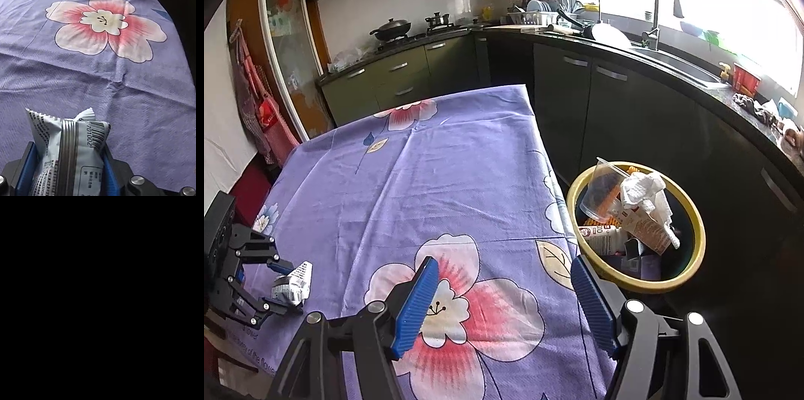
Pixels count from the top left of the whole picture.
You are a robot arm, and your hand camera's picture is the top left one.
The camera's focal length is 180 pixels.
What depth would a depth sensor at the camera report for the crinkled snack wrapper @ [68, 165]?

About 8.5 cm.

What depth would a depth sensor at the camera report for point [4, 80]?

About 14.8 cm.

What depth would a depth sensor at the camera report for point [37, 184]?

About 7.8 cm.

